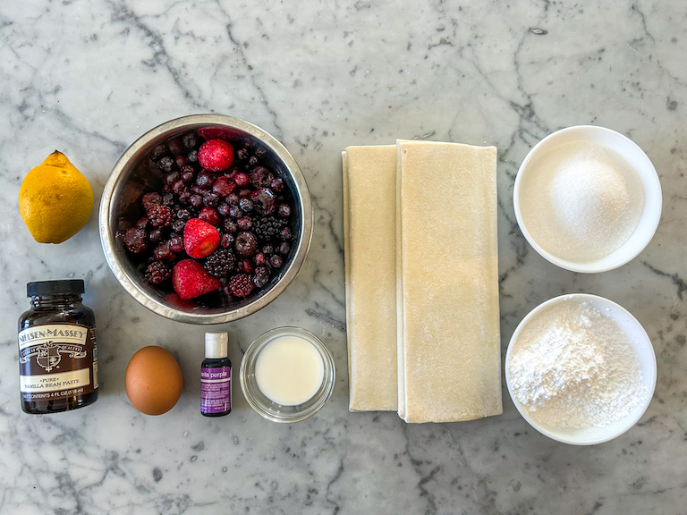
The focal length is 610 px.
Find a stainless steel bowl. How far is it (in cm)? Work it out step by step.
Position in the image: (150, 179)
Opposite edges: (100, 215), (311, 213)
Apparent size = sqrt((311 - 100)^2 + (215 - 213)^2) = 211 px
True size: about 16.6 cm
Distance = focal length * true size / apparent size = 610 * 16.6 / 211 = 48.0 cm
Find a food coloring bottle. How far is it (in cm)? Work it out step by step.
Position in the image: (216, 376)
Opposite edges: (216, 333), (216, 416)
Apparent size = 416 - 333 = 83 px
True size: about 7.2 cm
Distance = focal length * true size / apparent size = 610 * 7.2 / 83 = 52.9 cm
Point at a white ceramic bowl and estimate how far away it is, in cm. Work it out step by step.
Position in the image: (641, 356)
Opposite edges: (582, 443), (606, 299)
Apparent size = sqrt((606 - 582)^2 + (443 - 299)^2) = 146 px
True size: about 12.4 cm
Distance = focal length * true size / apparent size = 610 * 12.4 / 146 = 51.8 cm
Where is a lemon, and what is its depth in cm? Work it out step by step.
Position in the image: (55, 199)
Opposite edges: (51, 242), (60, 152)
Apparent size = sqrt((60 - 51)^2 + (242 - 152)^2) = 90 px
True size: about 7.5 cm
Distance = focal length * true size / apparent size = 610 * 7.5 / 90 = 50.8 cm
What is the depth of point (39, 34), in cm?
56.1
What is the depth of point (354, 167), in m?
0.538
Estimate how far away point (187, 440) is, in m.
0.559
